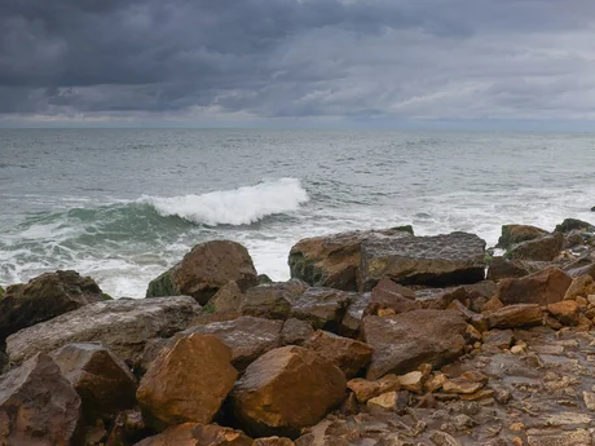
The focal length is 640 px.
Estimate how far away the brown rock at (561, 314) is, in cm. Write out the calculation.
Edge pixels: (546, 310), (580, 310)
Actual size ≈ 33.7 cm
Apparent size = 580 - 546 = 34 px
Depth = focal length * actual size / apparent size = 640 * 33.7 / 34 = 634.4 cm
